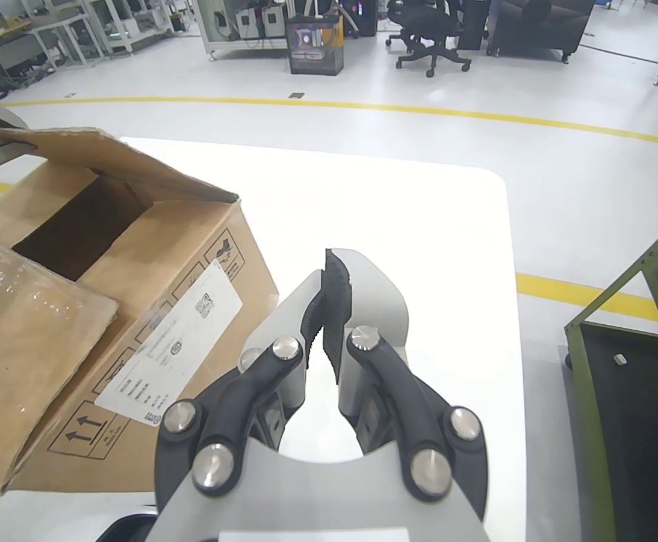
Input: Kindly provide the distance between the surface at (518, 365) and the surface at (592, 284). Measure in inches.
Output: 41.5
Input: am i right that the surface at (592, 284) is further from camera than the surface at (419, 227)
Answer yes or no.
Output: Yes.
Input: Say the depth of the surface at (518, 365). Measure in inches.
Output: 12.2
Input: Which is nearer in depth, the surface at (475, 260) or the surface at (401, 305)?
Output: surface at (401, 305)
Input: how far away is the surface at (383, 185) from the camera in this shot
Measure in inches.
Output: 20.6
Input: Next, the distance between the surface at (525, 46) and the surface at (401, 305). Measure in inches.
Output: 143.7
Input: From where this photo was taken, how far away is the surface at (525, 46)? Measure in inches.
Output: 98.5
